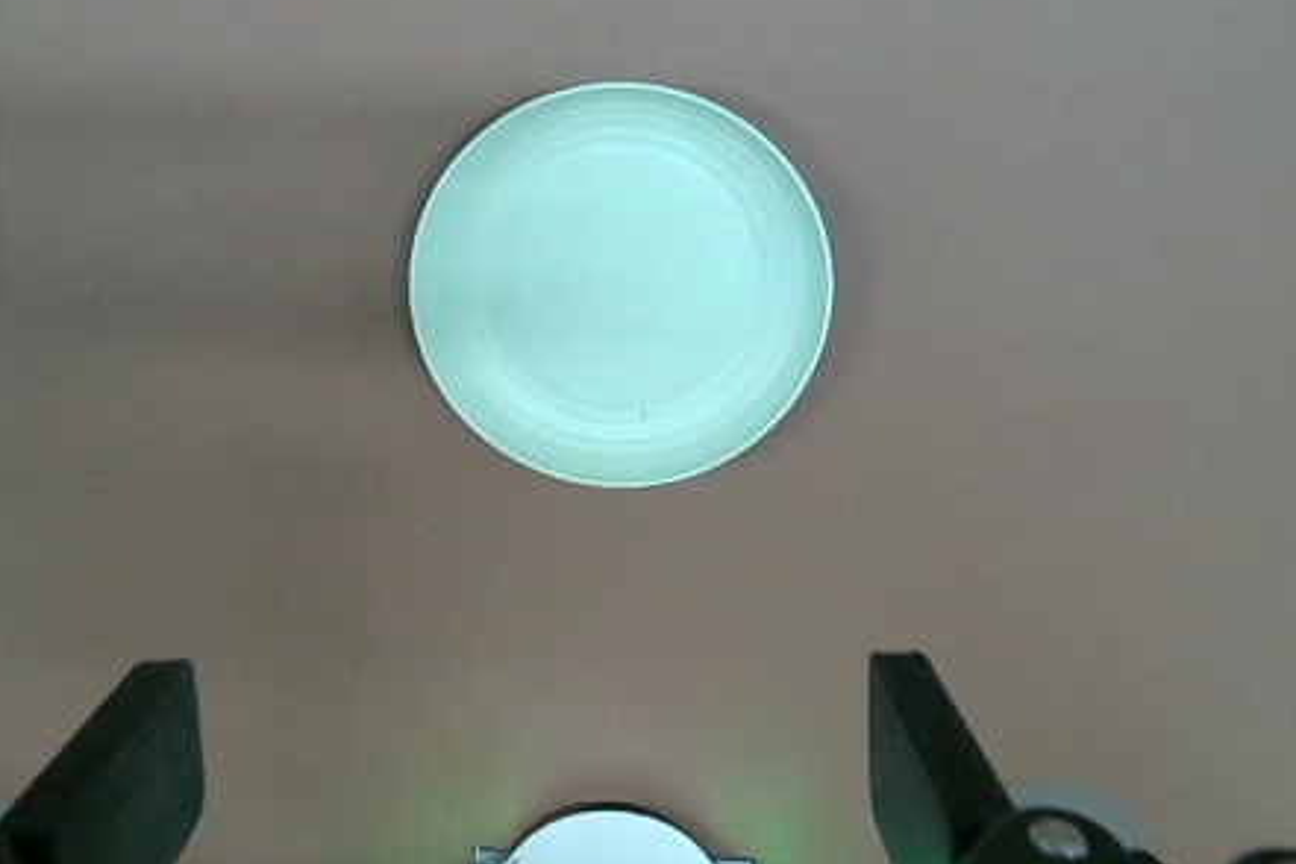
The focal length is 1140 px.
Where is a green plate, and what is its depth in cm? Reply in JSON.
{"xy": [618, 286], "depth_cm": 62.3}
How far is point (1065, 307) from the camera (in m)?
0.626
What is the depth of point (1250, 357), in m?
0.630
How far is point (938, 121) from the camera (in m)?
0.601
